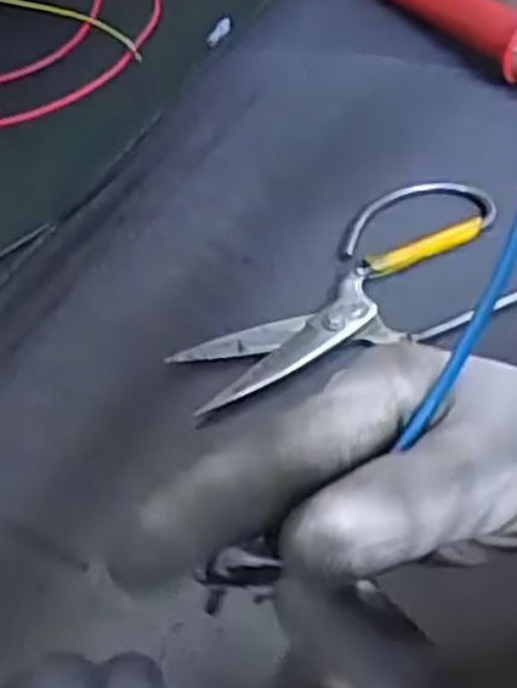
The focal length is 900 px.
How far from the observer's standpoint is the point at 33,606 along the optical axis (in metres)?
0.36

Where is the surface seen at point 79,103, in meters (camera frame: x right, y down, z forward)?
(-0.108, -0.144, 0.544)

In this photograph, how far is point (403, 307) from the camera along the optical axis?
44.5 centimetres

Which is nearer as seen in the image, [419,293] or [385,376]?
[385,376]

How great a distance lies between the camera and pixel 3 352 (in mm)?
438

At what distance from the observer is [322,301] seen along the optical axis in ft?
1.49

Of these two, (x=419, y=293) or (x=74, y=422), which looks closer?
(x=74, y=422)

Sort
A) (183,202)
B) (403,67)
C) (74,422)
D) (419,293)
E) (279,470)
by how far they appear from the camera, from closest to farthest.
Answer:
(279,470) → (74,422) → (419,293) → (183,202) → (403,67)

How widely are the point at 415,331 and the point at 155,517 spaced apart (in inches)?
9.80

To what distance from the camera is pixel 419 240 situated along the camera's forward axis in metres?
0.47

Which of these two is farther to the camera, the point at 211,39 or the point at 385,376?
the point at 211,39

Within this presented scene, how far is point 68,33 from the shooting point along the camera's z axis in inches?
24.68

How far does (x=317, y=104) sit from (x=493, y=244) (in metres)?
0.15

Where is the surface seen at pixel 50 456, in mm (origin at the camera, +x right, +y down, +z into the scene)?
(-94, 51, 398)

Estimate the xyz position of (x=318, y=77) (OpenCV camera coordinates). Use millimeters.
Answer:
(37, -167, 577)

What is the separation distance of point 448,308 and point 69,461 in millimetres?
196

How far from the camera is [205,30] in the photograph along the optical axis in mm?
598

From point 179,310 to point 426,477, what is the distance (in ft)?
0.82

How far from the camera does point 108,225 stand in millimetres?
486

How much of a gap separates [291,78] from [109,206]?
15.8 centimetres

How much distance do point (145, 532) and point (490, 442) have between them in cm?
9.1

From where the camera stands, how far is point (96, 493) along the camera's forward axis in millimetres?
387

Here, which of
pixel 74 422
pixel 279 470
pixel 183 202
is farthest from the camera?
pixel 183 202
